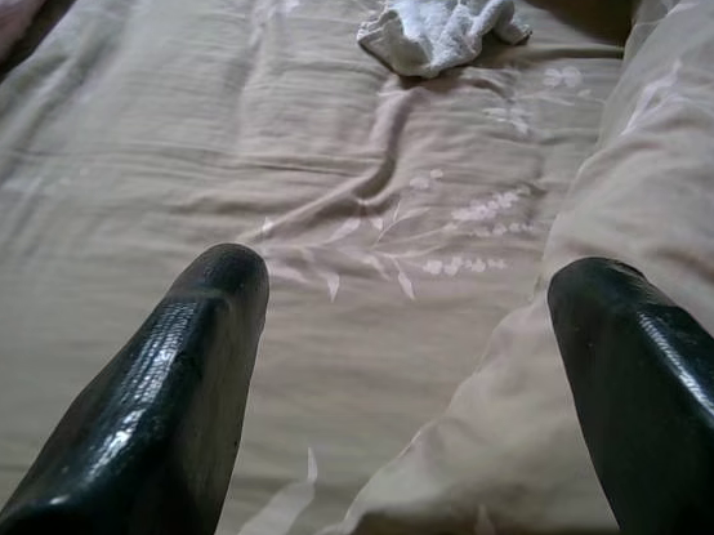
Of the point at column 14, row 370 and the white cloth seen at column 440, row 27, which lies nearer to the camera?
Measured from the camera, the closer of the point at column 14, row 370 and the white cloth seen at column 440, row 27 is the point at column 14, row 370.

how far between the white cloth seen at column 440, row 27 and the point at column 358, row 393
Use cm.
Between the white cloth seen at column 440, row 27 and the point at column 358, row 393, the distance is 41.5cm.

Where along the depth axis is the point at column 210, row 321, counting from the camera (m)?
From the lens, the point at column 210, row 321 is about 0.072m away.

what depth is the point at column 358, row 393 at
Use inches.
Relative to the camera, the point at column 358, row 393 sits at a depth of 13.4in.

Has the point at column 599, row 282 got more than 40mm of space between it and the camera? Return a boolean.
true

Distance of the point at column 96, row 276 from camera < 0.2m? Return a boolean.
false

